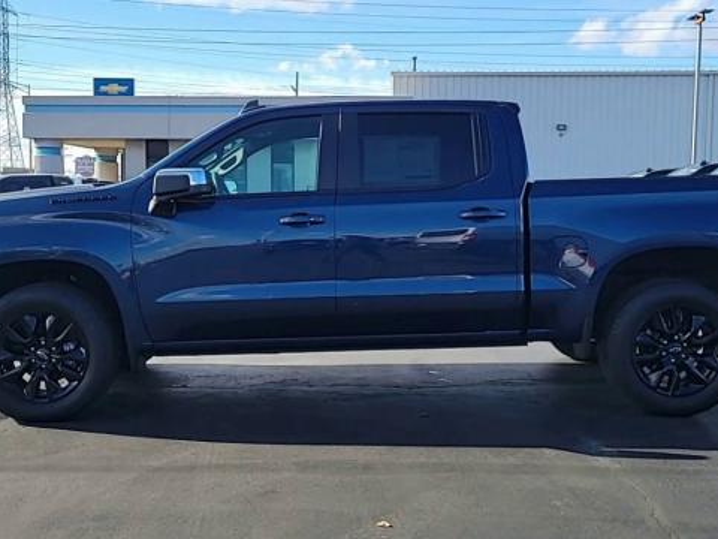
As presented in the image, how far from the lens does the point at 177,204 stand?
20.0 ft

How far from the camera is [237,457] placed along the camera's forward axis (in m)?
5.63

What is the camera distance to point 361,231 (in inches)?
240

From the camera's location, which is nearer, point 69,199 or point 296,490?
point 296,490

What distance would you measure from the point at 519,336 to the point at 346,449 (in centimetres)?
142

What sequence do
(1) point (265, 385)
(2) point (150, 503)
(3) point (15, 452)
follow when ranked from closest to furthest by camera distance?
(2) point (150, 503) → (3) point (15, 452) → (1) point (265, 385)

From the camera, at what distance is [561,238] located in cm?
616

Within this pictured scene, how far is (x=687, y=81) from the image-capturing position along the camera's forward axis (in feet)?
114

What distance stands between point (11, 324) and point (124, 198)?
43.8 inches

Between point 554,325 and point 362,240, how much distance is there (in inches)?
54.7

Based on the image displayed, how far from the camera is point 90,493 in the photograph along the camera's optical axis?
4.95m

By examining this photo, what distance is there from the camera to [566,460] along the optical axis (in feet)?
18.2

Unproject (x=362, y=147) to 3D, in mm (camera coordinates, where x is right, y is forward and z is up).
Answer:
(25, 6316, 806)

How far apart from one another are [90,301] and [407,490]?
8.39 feet

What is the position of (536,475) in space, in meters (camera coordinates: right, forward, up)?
(0.97, 5.25, -1.13)

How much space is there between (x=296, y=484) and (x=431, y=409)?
6.20 ft

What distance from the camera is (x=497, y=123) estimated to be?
641 cm

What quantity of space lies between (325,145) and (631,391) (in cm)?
260

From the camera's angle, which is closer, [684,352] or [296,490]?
[296,490]

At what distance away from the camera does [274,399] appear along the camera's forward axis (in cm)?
716

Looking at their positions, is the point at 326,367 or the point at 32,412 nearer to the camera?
the point at 32,412

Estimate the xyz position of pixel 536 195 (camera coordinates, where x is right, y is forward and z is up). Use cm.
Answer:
(115, 619, 48)

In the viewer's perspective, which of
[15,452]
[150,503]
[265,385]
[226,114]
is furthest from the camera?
[226,114]
